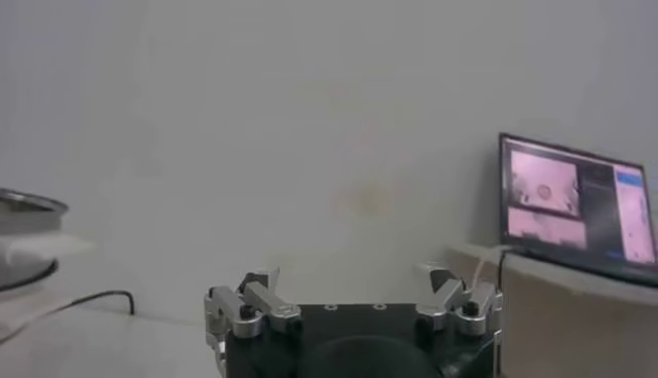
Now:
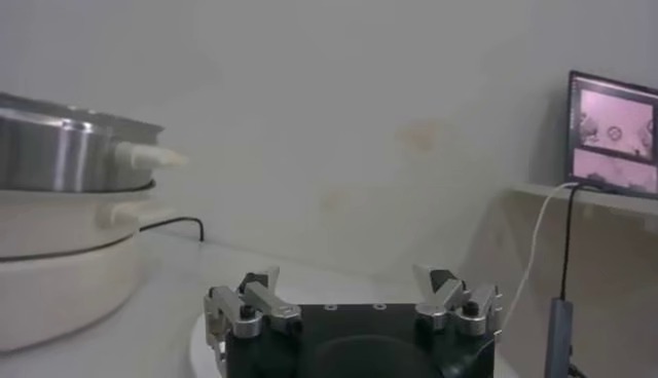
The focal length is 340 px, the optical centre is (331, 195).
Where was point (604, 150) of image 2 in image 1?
[535, 208]
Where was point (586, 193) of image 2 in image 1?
[515, 258]
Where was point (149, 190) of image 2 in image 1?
[45, 279]
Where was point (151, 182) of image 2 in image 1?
[51, 266]
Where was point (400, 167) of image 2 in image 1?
[343, 229]
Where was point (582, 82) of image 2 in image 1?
[511, 144]
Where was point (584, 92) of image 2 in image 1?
[514, 154]
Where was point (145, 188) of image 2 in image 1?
[39, 278]
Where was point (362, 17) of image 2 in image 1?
[301, 85]
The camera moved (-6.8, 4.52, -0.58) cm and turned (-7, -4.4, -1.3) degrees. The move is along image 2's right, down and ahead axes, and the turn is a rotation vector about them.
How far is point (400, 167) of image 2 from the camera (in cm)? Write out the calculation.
In image 1: (343, 229)
Lens distortion: small
With the camera's turn undone = (343, 229) rotated by (7, 4.4, 1.3) degrees = (369, 188)
Shift in x = 369 − 400 = -31 px
Pixels from centre = 369 − 331 = 38 px
Depth = (focal length × move right − pixels from centre × move ahead) / shift = (340 × (-6.8) − 38 × (-0.58)) / (-31) = (-2312 − (-22.04)) / (-31) = -2289.96 / (-31) = 73.9 cm
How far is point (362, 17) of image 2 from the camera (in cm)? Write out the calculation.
In image 1: (301, 85)
Lens distortion: small
With the camera's turn undone = (301, 85) rotated by (7, 4.4, 1.3) degrees = (329, 37)
Shift in x = 329 − 362 = -33 px
Pixels from centre = 329 − 331 = -2 px
Depth = (focal length × move right − pixels from centre × move ahead) / shift = (340 × (-6.8) − (-2) × (-0.58)) / (-33) = (-2312 − 1.16) / (-33) = -2313.16 / (-33) = 70.1 cm
